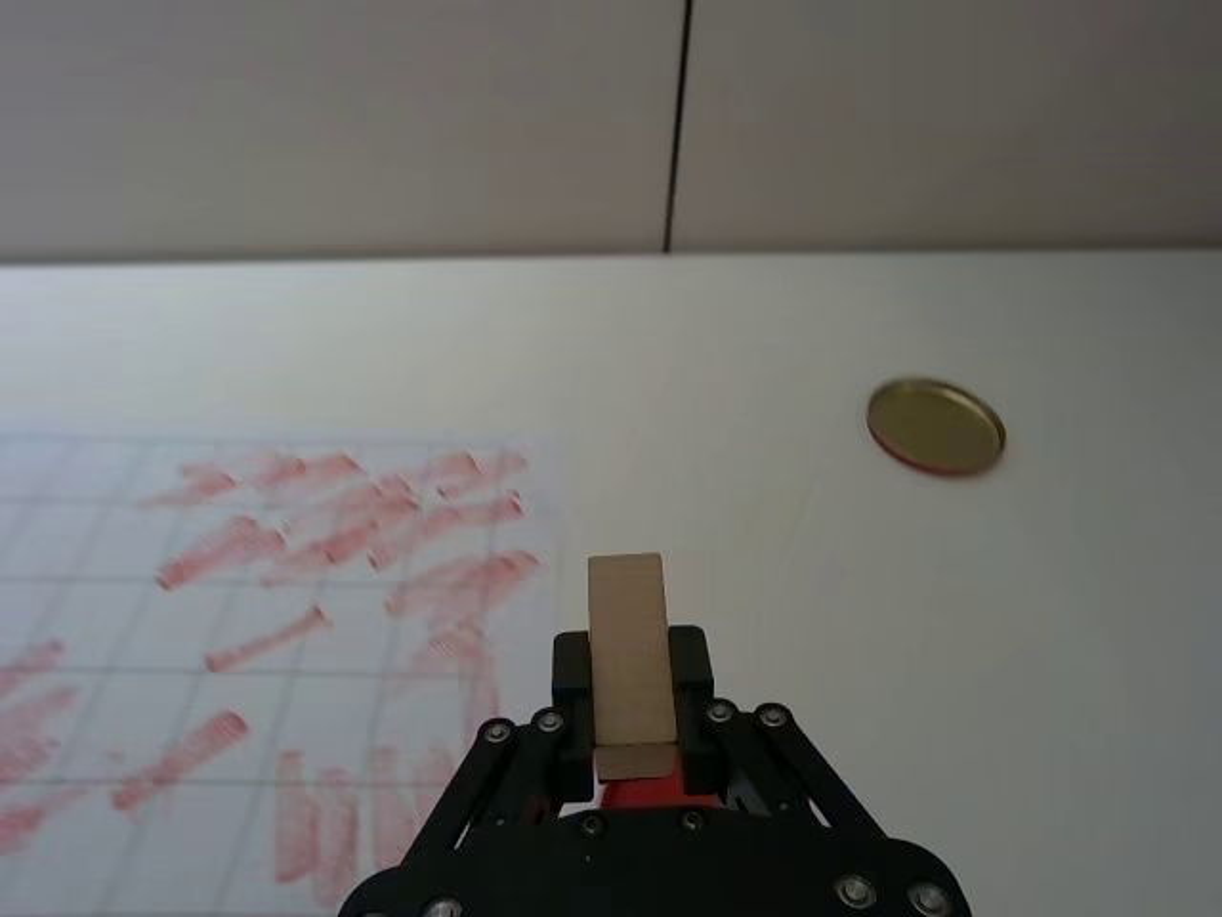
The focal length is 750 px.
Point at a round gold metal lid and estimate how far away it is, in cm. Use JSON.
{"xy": [927, 421], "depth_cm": 37.0}
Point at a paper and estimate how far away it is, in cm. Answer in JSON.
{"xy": [264, 639], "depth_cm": 28.0}
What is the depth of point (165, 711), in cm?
26.0
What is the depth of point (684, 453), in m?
0.352
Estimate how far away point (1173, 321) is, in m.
0.437
